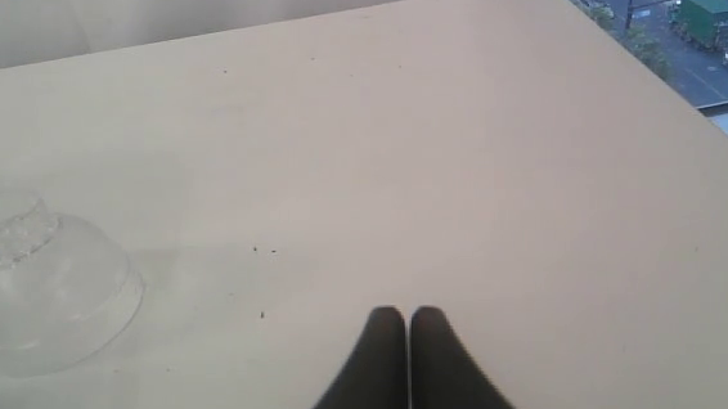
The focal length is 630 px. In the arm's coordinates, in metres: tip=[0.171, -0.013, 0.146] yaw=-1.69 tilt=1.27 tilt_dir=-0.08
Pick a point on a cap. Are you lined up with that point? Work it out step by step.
Cap: pixel (44, 281)
Spot straight below the gripper: below the image
Offset right in the image ≈ -0.195 m
Offset up in the image ≈ 0.169 m
Image right, in the arm's axes = (cos(yaw), sin(yaw)) = (cos(-1.69), sin(-1.69)) = (-0.119, -0.993)
Image up, in the arm's axes = (-sin(yaw), cos(yaw)) = (0.993, -0.119)
Move = offset right · image right + offset up · image up = -0.195 · (-0.119, -0.993) + 0.169 · (0.993, -0.119) = (0.191, 0.174) m
New position = tip + move = (0.171, -0.013) + (0.191, 0.174) = (0.362, 0.161) m
Distance to move = √(0.191² + 0.174²) = 0.258 m
Lined up (within 0.02 m)? 0.258 ≥ 0.02, so no
